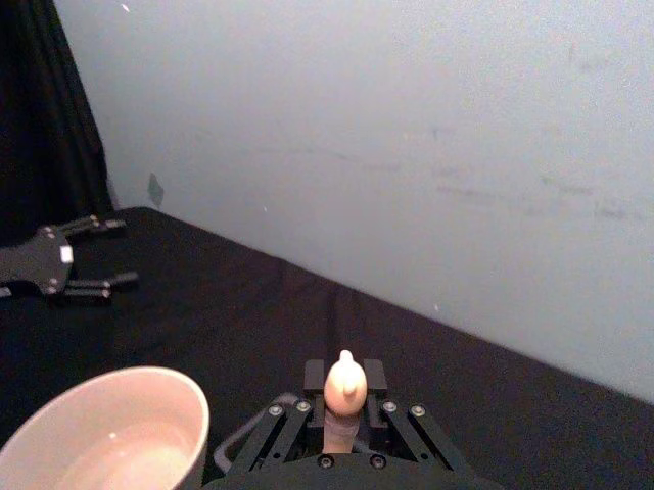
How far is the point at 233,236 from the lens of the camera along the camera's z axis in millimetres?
695

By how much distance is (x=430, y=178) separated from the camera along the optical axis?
42.1cm

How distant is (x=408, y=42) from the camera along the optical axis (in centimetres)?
38.3

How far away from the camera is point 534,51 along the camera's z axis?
1.050 feet

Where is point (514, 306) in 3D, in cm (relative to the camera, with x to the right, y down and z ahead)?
(19.6, 6.4, 41.3)

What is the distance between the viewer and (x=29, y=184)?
87.9 cm

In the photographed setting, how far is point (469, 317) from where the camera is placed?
0.452 meters

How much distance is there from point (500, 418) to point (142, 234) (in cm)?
64.8

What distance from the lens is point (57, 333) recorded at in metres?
0.486

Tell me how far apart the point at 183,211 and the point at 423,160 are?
20.52 inches

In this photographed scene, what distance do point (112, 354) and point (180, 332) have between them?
75mm

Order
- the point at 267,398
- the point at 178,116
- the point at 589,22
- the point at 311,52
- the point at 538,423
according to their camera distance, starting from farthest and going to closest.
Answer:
1. the point at 178,116
2. the point at 311,52
3. the point at 267,398
4. the point at 538,423
5. the point at 589,22

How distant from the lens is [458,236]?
0.425 metres

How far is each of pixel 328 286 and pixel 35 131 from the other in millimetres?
766

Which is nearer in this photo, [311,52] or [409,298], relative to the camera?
[311,52]

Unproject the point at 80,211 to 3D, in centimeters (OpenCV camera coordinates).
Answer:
(-56.3, -7.7, 91.9)

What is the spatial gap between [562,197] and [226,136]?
18.09 inches

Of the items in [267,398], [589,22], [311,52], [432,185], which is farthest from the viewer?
[311,52]

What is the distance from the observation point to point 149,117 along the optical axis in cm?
73.0

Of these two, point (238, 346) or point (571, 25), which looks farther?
point (238, 346)

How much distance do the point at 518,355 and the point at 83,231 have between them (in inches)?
18.04

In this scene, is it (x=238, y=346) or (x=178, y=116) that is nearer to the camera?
(x=238, y=346)

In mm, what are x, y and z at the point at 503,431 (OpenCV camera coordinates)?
(151, 158, 339)
